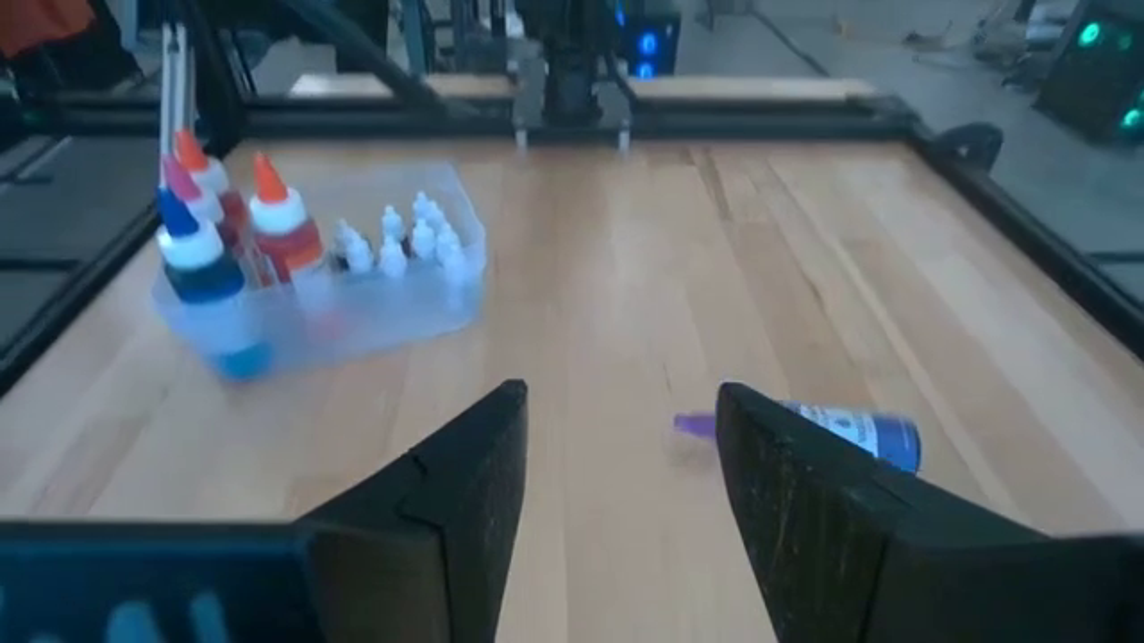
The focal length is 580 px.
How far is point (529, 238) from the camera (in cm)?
47.2
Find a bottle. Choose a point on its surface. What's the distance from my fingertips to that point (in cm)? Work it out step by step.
Where the fingertips would meet: at (626, 419), depth ≈ 10.9 cm
Bottle: at (201, 268), depth ≈ 30.2 cm
Ahead = object depth - fingertip depth = 30.2 - 10.9 = 19.3 cm
Right of the fingertips ≈ -20.5 cm
Down from the fingertips ≈ -4.6 cm
Distance = √(ahead² + right² + down²) = √(19.3² + (-20.5)² + (-4.6)²) = 28.5 cm
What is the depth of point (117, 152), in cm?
59.1
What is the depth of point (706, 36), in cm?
354.3
